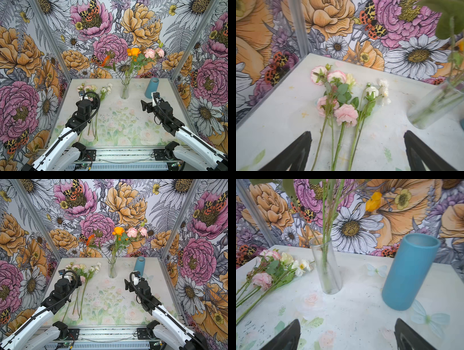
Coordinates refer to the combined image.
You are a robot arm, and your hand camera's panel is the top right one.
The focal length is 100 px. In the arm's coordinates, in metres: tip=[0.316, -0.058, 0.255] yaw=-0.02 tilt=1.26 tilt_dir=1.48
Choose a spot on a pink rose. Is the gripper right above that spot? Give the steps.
Pink rose: at (345, 114)
Spot straight below the gripper: (340, 169)
Gap right in the image ≈ 0.000 m
Gap up in the image ≈ 0.118 m
Image right, in the arm's axes = (cos(yaw), sin(yaw)) = (cos(-0.02), sin(-0.02)) = (1.000, -0.020)
Image up, in the arm's axes = (-sin(yaw), cos(yaw)) = (0.020, 1.000)
Move = gap right * image right + gap up * image up = 0.000 * (1.000, -0.020) + 0.118 * (0.020, 1.000) = (0.002, 0.118) m
New position = tip + move = (0.316, -0.058) + (0.002, 0.118) = (0.318, 0.060) m
Length of the move = sqrt(0.002^2 + 0.118^2) = 0.118 m
Lined up (within 0.02 m)? 0.118 >= 0.02, so no
